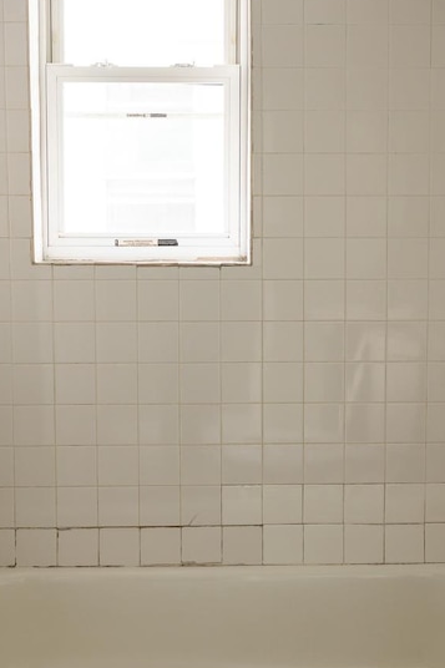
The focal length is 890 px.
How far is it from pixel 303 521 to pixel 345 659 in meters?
0.38

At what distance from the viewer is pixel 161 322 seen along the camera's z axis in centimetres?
243

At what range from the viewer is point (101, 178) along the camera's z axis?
256 centimetres

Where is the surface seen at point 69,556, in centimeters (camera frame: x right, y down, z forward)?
(-42, 62, 249)

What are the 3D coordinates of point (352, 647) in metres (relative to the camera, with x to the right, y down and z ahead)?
(0.35, 0.85, 2.44)

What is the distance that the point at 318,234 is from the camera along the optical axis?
2.40 meters

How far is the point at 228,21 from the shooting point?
2.54m

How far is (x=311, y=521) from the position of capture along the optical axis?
249cm

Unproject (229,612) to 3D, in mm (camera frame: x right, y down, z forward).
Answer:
(21, 757, 2452)

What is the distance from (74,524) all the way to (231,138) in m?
1.17

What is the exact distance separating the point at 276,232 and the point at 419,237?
392mm

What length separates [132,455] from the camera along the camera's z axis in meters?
2.47

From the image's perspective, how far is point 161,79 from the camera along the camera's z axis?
98.8 inches

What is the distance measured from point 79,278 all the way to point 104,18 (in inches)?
30.3

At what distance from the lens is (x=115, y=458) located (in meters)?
2.47

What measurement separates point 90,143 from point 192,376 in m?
0.73

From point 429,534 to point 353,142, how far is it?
3.63 ft

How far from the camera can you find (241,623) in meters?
2.45
